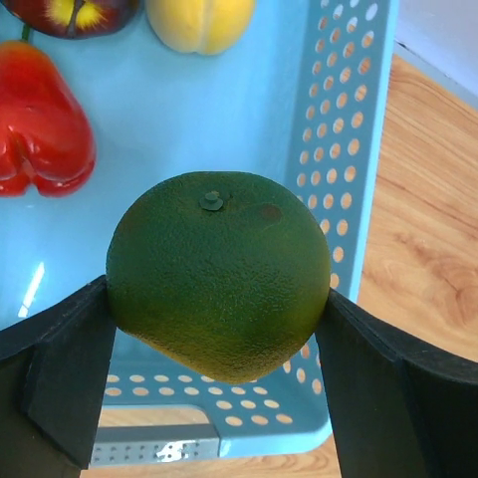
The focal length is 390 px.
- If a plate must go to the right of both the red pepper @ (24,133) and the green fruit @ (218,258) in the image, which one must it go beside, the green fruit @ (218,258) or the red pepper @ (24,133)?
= the green fruit
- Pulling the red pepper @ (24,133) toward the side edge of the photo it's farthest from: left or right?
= right
